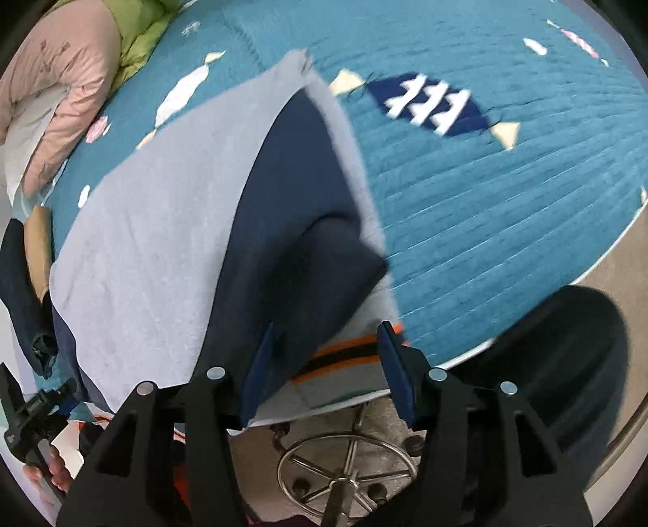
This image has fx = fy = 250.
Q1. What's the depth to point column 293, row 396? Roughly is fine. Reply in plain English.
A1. 15 centimeters from the camera.

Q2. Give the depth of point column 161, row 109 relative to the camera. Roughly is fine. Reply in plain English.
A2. I'd estimate 23 centimeters.

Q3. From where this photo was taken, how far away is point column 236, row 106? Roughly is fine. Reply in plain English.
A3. Approximately 18 centimeters.

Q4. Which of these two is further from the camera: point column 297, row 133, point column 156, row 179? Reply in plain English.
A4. Point column 156, row 179 sits farther back.

